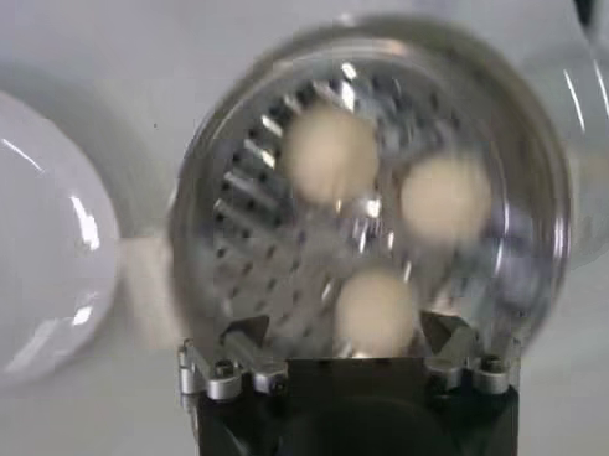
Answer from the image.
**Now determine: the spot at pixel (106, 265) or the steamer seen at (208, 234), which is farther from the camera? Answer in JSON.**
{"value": "spot at pixel (106, 265)"}

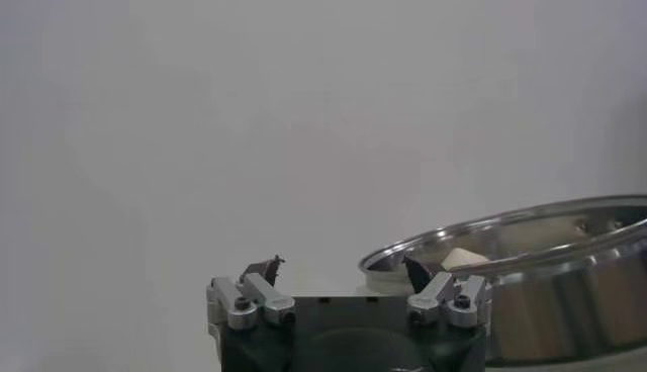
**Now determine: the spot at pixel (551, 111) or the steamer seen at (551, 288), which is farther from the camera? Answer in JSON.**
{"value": "spot at pixel (551, 111)"}

